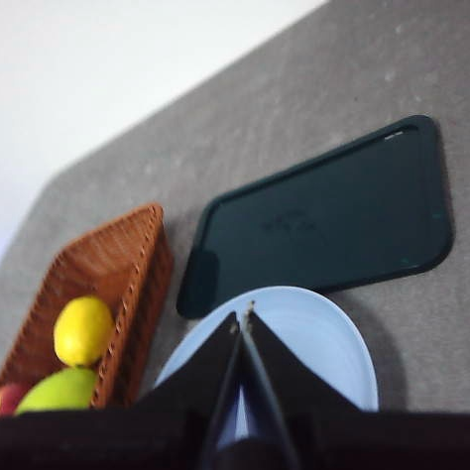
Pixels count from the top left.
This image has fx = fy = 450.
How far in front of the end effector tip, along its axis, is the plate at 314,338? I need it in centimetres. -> Measured along the approach axis, the fingertips are short of the plate at 314,338 by 18 centimetres.
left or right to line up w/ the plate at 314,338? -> With the gripper as reference, the plate at 314,338 sits to the right.
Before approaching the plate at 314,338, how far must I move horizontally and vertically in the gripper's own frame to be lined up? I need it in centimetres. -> To line the gripper up with the plate at 314,338 in its own frame, it should move 5 centimetres right and 12 centimetres down.
